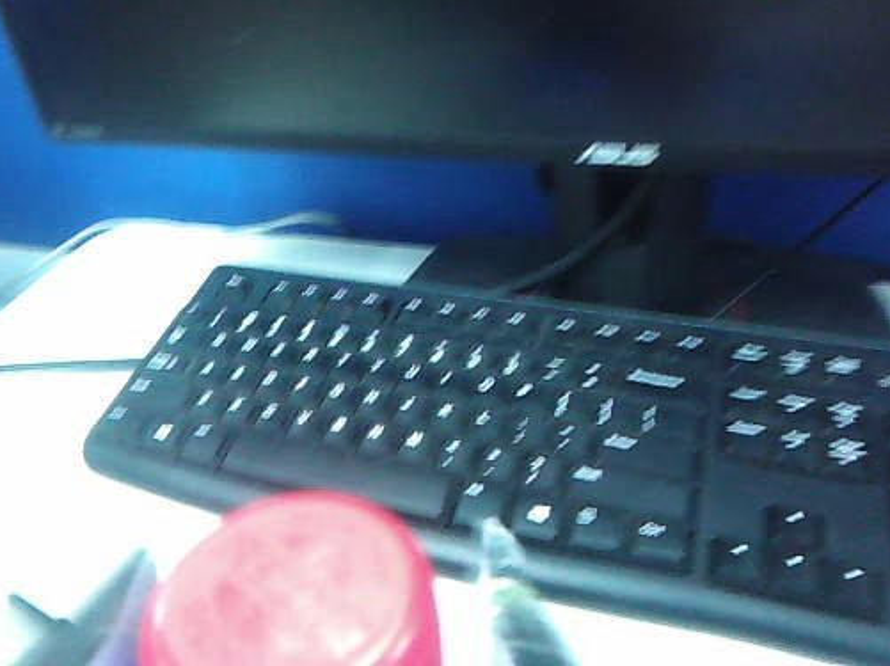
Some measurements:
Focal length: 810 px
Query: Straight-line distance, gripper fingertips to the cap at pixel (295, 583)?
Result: Close to 0.014 metres.
